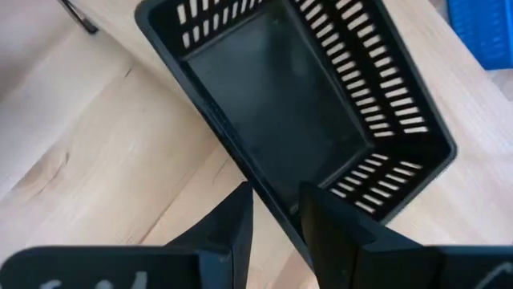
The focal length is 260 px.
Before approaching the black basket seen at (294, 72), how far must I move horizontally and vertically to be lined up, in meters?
right 0.019 m / up 0.038 m

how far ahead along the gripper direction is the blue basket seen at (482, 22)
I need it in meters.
0.225 m

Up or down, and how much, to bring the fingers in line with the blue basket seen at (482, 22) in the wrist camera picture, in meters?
up 0.082 m

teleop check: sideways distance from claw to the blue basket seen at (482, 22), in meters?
right 0.244 m

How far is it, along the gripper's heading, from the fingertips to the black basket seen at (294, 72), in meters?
0.106 m

